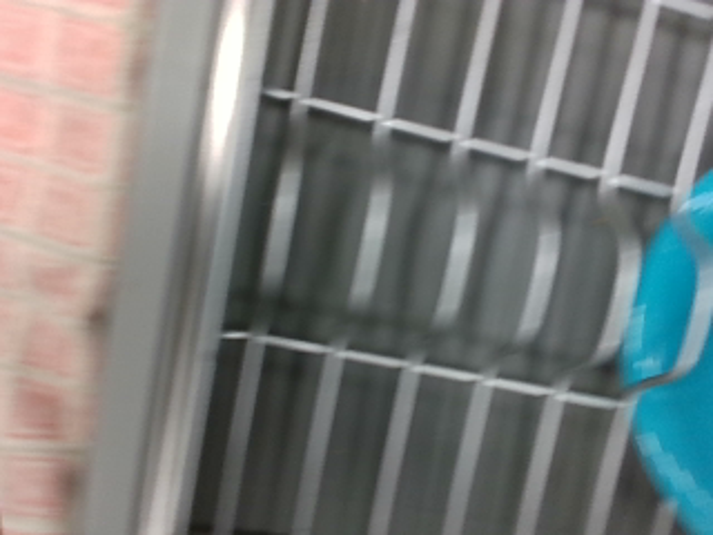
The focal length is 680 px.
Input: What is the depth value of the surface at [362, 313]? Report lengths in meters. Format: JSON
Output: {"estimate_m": 0.281}
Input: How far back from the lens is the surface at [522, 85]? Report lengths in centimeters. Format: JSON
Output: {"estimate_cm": 28.0}
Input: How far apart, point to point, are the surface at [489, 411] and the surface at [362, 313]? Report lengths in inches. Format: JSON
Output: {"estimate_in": 2.8}
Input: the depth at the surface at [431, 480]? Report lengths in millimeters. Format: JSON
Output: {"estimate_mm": 293}
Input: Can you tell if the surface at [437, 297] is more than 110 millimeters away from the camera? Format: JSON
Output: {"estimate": true}
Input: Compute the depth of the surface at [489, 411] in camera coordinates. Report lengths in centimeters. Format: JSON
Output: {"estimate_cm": 29.3}
